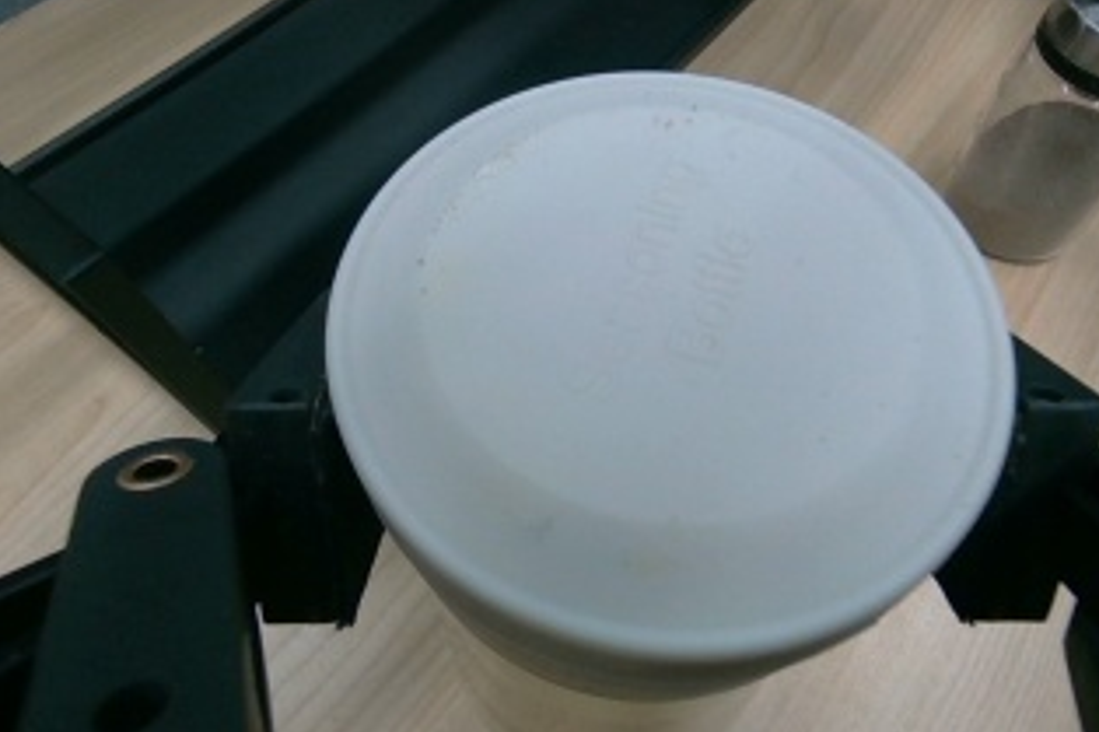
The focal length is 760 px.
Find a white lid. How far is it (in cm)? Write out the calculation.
Pixel: (670, 373)
Edge pixels: (382, 515), (962, 225)
Apparent size = √((962 − 382)² + (515 − 225)²) = 648 px
Real size ≈ 6.9 cm
Distance from the camera = focal length × real size ÷ apparent size = 760 × 6.9 ÷ 648 = 8.1 cm
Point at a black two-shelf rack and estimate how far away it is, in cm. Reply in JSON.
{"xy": [302, 145], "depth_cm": 36.3}
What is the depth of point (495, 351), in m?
0.076
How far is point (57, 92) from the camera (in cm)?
40.2
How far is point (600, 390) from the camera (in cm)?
7.4
